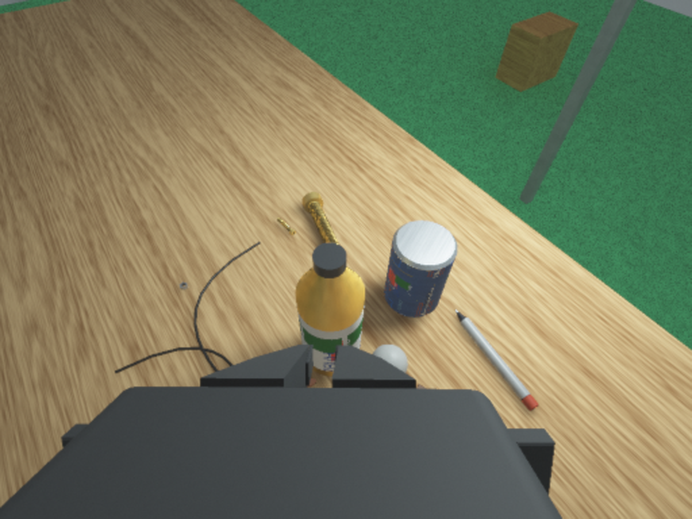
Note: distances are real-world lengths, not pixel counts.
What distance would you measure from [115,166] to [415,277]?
22.09 inches

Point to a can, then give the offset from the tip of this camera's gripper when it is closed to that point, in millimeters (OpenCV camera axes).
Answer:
[419, 268], offset (88, -26, 288)

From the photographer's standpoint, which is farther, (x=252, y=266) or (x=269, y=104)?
(x=269, y=104)

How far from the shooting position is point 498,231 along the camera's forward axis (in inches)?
24.31

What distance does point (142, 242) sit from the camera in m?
0.591

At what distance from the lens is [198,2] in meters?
1.133

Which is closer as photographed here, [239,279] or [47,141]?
[239,279]

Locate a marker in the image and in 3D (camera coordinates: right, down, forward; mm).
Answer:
(498, 362), at (178, 121, 473)

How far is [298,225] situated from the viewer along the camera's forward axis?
0.618m

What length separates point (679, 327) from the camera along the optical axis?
1597 millimetres

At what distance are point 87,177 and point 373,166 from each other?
48.3 cm

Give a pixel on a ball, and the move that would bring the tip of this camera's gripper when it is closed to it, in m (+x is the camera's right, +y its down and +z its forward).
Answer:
[392,356], offset (0.059, 0.070, 0.293)

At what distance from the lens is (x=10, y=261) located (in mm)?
566

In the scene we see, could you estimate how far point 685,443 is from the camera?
0.433 meters

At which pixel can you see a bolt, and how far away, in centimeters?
[318,216], 59.7 centimeters

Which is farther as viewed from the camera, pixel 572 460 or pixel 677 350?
pixel 677 350

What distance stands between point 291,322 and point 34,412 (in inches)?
11.53

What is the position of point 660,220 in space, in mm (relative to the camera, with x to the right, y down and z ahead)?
(1522, -187, 1958)

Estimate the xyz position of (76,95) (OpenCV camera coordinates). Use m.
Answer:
(-0.553, -0.337, 0.829)

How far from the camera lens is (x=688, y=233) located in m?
1.912

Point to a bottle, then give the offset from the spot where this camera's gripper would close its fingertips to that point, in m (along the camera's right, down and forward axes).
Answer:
[330,306], offset (-0.006, 0.006, 0.215)

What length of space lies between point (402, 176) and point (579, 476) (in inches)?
18.91
